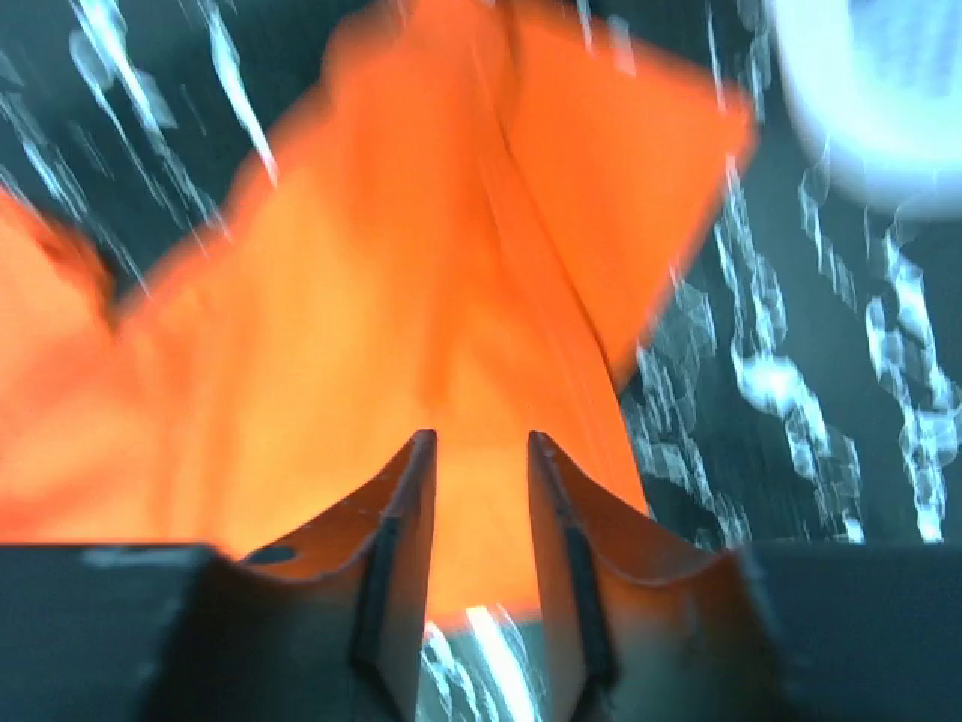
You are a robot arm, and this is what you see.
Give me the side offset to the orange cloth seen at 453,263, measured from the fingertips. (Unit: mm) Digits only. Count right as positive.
-12
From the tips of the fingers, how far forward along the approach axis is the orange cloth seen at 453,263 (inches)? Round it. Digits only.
4
